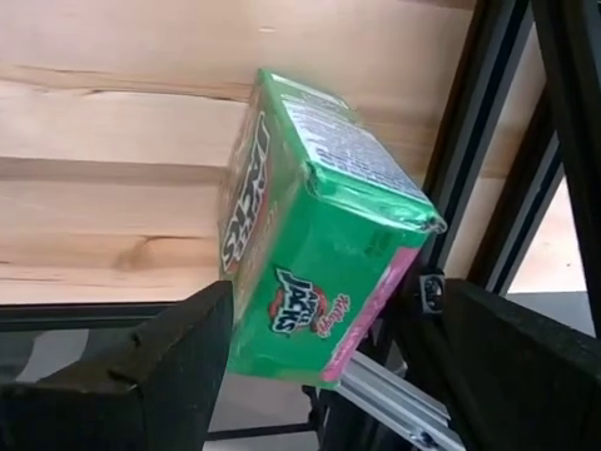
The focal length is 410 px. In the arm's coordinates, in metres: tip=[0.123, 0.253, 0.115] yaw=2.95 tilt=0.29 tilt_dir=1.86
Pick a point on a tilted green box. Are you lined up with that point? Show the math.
Tilted green box: at (316, 238)
Where the gripper would land: (336, 269)
Offset right in the picture ≈ -0.006 m
Offset up in the picture ≈ 0.011 m
Picture right, in the arm's axes = (cos(yaw), sin(yaw)) = (cos(2.95), sin(2.95)) = (-0.982, 0.190)
Picture up, in the arm's axes = (-sin(yaw), cos(yaw)) = (-0.190, -0.982)
Move = offset right × picture right + offset up × picture up = -0.006 × (-0.982, 0.190) + 0.011 × (-0.190, -0.982) = (0.004, -0.012) m
Target = tip + move = (0.123, 0.253) + (0.004, -0.012) = (0.127, 0.241) m
Distance to move = √(0.004² + (-0.012)²) = 0.013 m
Lined up (within 0.02 m)? 0.013 < 0.02, so yes
